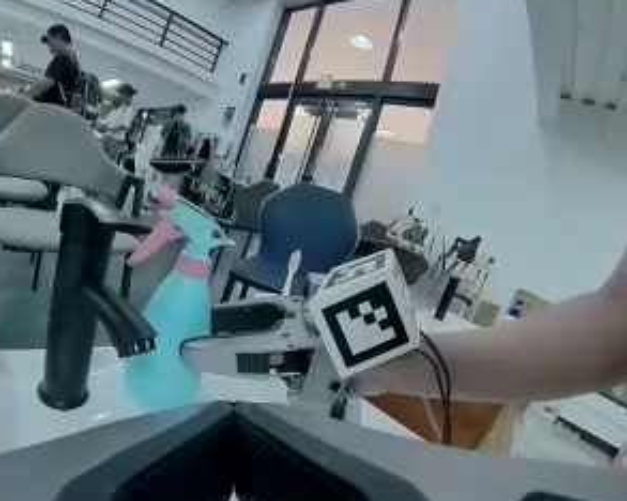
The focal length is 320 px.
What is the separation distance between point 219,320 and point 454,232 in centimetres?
350.2

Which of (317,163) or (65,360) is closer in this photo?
(65,360)

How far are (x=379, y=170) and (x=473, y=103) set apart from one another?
1.433 meters

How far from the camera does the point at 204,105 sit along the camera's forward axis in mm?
6015

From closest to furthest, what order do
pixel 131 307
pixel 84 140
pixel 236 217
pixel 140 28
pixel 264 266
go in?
pixel 131 307
pixel 84 140
pixel 264 266
pixel 236 217
pixel 140 28

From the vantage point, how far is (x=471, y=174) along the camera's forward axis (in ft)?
11.039

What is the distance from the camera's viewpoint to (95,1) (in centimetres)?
368.8

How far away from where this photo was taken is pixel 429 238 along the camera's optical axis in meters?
3.015

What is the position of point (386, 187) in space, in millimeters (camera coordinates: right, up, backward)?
(959, 814, -4277)

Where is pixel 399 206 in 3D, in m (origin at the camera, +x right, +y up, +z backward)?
(1.084, 0.546, -4.151)

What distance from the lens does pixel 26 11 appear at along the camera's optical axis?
9.276 feet

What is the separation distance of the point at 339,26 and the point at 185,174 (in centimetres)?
421.3

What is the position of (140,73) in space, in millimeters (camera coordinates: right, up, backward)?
(-2984, 3279, -4831)

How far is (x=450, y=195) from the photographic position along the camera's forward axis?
11.405 feet

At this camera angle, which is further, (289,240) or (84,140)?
(289,240)

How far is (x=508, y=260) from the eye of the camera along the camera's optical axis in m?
3.134

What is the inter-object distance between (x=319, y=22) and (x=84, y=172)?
558.8 centimetres

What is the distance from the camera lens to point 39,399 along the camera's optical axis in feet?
0.634

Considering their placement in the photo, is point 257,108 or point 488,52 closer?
point 488,52

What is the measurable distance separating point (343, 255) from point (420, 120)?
11.122ft

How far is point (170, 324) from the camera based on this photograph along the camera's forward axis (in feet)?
0.849

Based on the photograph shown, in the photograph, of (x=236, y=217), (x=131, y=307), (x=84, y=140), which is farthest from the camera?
(x=236, y=217)

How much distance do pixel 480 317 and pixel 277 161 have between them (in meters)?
3.825
